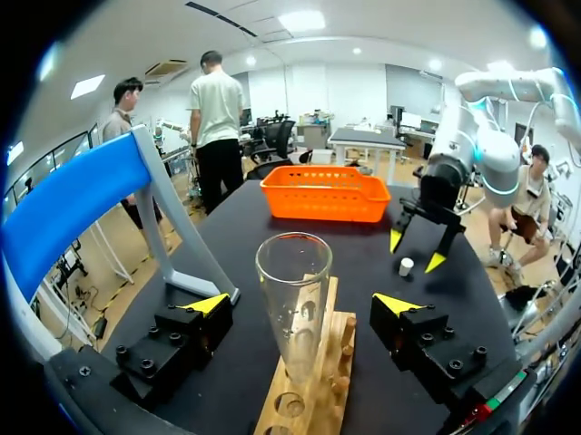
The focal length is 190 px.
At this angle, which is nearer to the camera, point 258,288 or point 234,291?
point 234,291

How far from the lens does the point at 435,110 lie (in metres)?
1.547

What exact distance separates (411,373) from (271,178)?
495 mm

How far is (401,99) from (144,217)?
18.593 ft

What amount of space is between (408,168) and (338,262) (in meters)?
3.846

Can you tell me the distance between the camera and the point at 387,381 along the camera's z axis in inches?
6.05

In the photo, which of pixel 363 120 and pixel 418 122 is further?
pixel 418 122

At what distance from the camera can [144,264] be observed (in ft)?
4.694

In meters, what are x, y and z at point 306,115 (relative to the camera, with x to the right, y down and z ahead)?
(0.138, -2.311, 3.531)

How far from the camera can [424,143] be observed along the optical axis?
4.023m

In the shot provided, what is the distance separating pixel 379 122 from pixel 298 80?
7.842ft

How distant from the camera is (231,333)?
0.733 ft

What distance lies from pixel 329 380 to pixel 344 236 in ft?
0.942

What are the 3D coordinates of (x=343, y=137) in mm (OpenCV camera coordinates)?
(418, -853, 1666)

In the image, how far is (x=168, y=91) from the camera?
3245 mm

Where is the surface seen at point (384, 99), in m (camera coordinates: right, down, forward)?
(2.175, -3.282, 3.810)

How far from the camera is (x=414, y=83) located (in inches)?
132.47

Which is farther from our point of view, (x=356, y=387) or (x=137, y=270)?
(x=137, y=270)

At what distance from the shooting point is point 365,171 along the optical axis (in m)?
2.132

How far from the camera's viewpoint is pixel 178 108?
3.853 metres

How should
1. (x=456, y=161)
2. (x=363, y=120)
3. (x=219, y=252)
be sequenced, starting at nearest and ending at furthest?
(x=456, y=161), (x=219, y=252), (x=363, y=120)

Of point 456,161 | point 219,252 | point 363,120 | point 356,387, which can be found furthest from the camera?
point 363,120

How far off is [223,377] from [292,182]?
1.612 ft
